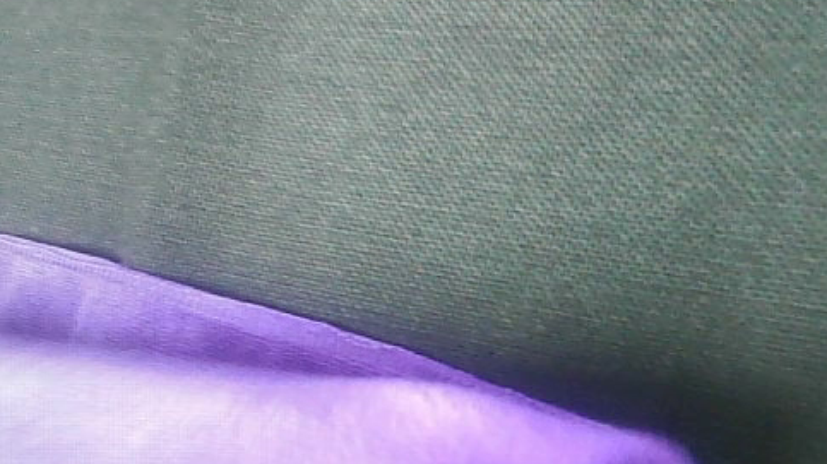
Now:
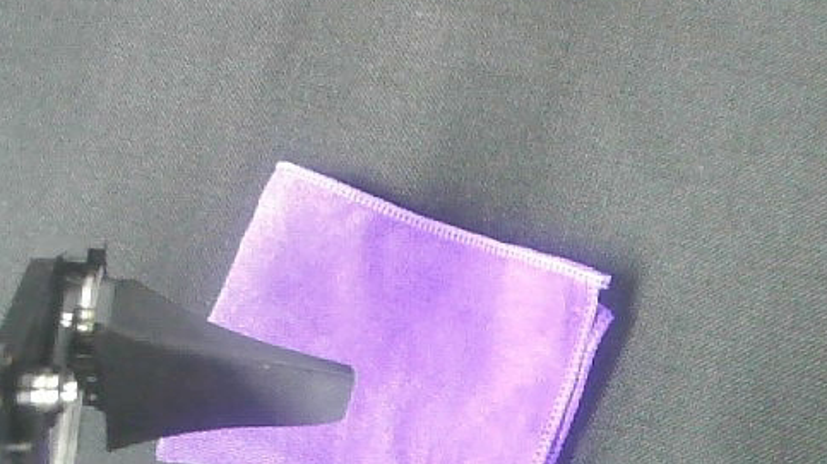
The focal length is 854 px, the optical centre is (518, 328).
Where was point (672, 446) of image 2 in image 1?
out of view
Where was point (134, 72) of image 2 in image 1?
out of view
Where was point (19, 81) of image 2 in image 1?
out of view
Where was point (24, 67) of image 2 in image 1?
out of view
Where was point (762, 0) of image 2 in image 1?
out of view
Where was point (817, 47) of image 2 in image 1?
out of view
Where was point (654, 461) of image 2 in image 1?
out of view
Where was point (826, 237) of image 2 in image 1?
out of view
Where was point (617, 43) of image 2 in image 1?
out of view
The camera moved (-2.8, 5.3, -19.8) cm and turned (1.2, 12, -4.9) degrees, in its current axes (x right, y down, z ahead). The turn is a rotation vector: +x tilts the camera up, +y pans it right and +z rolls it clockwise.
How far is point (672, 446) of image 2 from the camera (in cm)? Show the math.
Match in image 1: out of view, so can't triangulate
Depth ~ 34.2 cm
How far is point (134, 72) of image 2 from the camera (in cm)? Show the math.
Match in image 1: out of view, so can't triangulate
Depth ~ 40.1 cm
